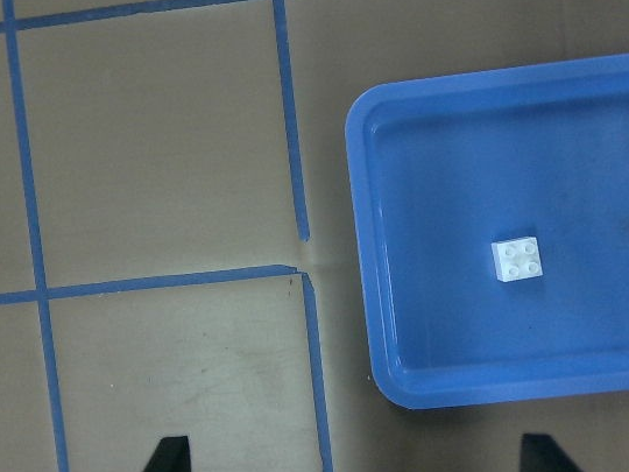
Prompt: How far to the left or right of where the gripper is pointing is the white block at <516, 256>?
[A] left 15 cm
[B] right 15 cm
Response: [B] right 15 cm

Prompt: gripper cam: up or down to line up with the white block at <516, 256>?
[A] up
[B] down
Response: [A] up

